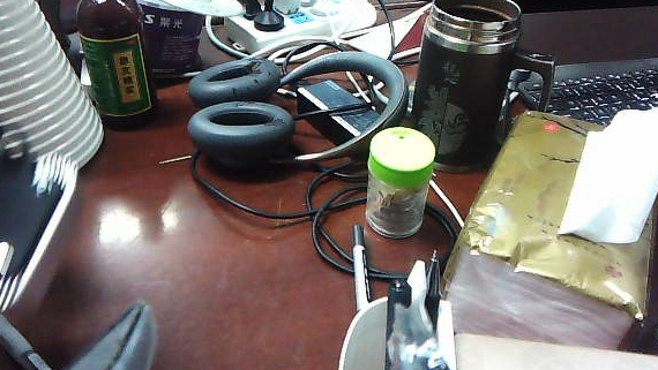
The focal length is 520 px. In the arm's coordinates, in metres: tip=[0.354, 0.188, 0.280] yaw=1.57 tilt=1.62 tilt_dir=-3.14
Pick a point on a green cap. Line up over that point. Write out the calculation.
Green cap: at (402, 152)
Going straight down, the gripper lands: below the picture
Offset right in the picture ≈ 0.067 m
Offset up in the picture ≈ 0.274 m
Picture right, in the arm's axes = (cos(yaw), sin(yaw)) = (cos(1.57), sin(1.57)) = (0.001, 1.000)
Picture up, in the arm's axes = (-sin(yaw), cos(yaw)) = (-1.000, 0.001)
Move = offset right × picture right + offset up × picture up = 0.067 × (0.001, 1.000) + 0.274 × (-1.000, 0.001) = (-0.274, 0.067) m
New position = tip + move = (0.354, 0.188) + (-0.274, 0.067) = (0.080, 0.255) m
Distance to move = √((-0.274)² + 0.067²) = 0.282 m
Lined up before moving (within 0.02 m)? 0.282 ≥ 0.02, so no
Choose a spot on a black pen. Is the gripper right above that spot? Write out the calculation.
Black pen: at (359, 244)
Going straight down, the gripper lands: below the picture
Offset right in the picture ≈ 0.035 m
Offset up in the picture ≈ 0.241 m
Picture right, in the arm's axes = (cos(yaw), sin(yaw)) = (cos(1.57), sin(1.57)) = (0.001, 1.000)
Picture up, in the arm's axes = (-sin(yaw), cos(yaw)) = (-1.000, 0.001)
Move = offset right × picture right + offset up × picture up = 0.035 × (0.001, 1.000) + 0.241 × (-1.000, 0.001) = (-0.241, 0.035) m
New position = tip + move = (0.354, 0.188) + (-0.241, 0.035) = (0.113, 0.223) m
Distance to move = √((-0.241)² + 0.035²) = 0.244 m
Lined up (within 0.02 m)? 0.244 ≥ 0.02, so no
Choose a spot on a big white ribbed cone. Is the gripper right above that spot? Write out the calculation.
Big white ribbed cone: at (15, 81)
Going straight down, the gripper lands: below the picture
Offset right in the picture ≈ -0.249 m
Offset up in the picture ≈ 0.323 m
Picture right, in the arm's axes = (cos(yaw), sin(yaw)) = (cos(1.57), sin(1.57)) = (0.001, 1.000)
Picture up, in the arm's axes = (-sin(yaw), cos(yaw)) = (-1.000, 0.001)
Move = offset right × picture right + offset up × picture up = -0.249 × (0.001, 1.000) + 0.323 × (-1.000, 0.001) = (-0.323, -0.249) m
New position = tip + move = (0.354, 0.188) + (-0.323, -0.249) = (0.031, -0.061) m
Distance to move = √((-0.323)² + (-0.249)²) = 0.408 m
Lined up (within 0.02 m)? 0.408 ≥ 0.02, so no
